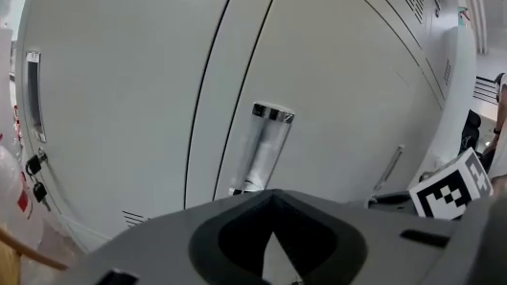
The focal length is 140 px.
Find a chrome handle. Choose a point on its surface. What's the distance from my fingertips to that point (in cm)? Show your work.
Where the fingertips would meet: pixel (282, 188), depth ≈ 11.0 cm
Chrome handle: pixel (264, 146), depth ≈ 13.4 cm
Forward = object depth - fingertip depth = 13.4 - 11.0 = 2.4 cm
Right of the fingertips ≈ -1.6 cm
Down from the fingertips ≈ -3.0 cm
Straight-line distance = sqrt(forward^2 + right^2 + down^2) = sqrt(2.4^2 + (-1.6)^2 + (-3.0)^2) = 4.2 cm
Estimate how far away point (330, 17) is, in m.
0.112
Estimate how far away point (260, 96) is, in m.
0.118
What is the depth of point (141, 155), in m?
0.101
